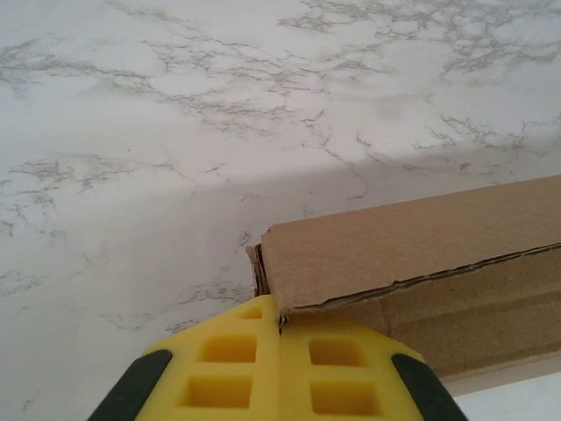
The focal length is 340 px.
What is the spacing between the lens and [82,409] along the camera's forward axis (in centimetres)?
21.6

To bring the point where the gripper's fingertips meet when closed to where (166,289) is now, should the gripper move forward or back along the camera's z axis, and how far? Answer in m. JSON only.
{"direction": "forward", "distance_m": 0.158}

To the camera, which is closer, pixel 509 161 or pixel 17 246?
pixel 17 246

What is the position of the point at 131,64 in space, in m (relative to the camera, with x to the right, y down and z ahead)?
(-0.152, -0.149, 0.350)

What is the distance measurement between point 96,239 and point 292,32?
30.7cm

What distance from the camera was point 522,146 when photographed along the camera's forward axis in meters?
0.352

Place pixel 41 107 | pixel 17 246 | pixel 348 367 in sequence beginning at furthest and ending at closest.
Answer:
1. pixel 41 107
2. pixel 17 246
3. pixel 348 367

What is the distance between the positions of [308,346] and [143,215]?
9.45 inches

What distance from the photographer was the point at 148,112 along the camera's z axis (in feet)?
1.065

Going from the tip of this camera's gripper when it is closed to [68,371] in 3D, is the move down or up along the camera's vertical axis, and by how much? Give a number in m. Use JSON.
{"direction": "down", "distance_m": 0.077}

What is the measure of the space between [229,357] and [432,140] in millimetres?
332

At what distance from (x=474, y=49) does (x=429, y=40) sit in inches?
2.21

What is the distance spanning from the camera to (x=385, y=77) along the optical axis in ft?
1.237

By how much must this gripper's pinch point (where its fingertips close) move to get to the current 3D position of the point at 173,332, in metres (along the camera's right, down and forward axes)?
(-0.076, 0.058, 0.146)

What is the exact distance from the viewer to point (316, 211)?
29.5 centimetres

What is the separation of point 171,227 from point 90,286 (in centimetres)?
7.1

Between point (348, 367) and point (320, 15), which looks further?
point (320, 15)

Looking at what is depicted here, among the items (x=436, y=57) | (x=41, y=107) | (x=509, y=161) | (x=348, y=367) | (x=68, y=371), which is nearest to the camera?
(x=348, y=367)

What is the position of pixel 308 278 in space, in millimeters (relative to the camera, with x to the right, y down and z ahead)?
(7, 17, 85)

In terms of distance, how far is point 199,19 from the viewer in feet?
1.281

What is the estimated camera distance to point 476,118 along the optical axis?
1.191ft

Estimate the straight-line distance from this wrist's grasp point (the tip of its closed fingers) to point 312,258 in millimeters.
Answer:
18

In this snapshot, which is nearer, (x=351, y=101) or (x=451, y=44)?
(x=351, y=101)

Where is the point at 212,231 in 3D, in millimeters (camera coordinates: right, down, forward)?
(-54, 18, 277)

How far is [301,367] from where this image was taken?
0.061m

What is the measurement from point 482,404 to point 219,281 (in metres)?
0.207

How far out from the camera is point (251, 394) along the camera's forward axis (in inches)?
2.16
